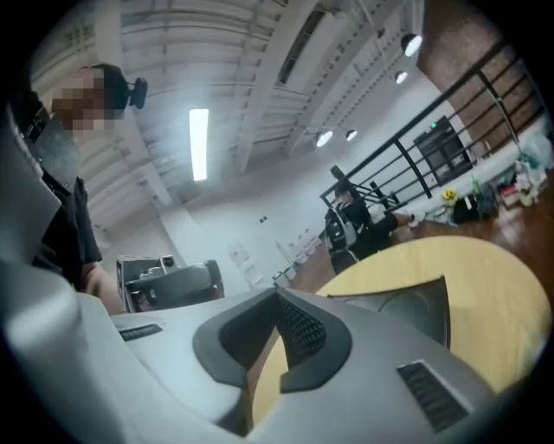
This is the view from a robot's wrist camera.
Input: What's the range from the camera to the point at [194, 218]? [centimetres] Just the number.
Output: 300.1
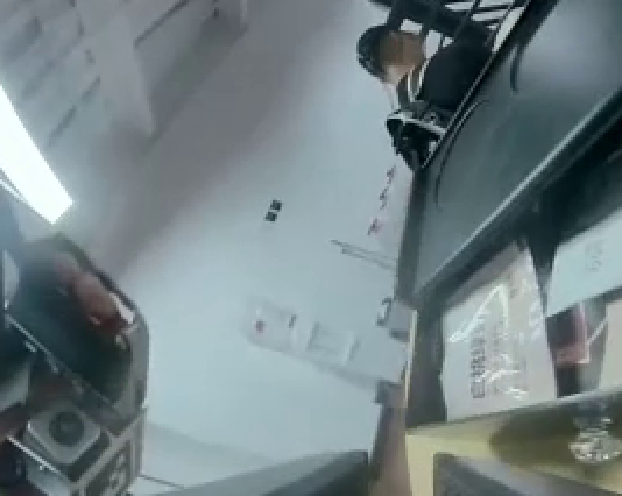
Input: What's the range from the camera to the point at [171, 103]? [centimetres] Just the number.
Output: 375.3
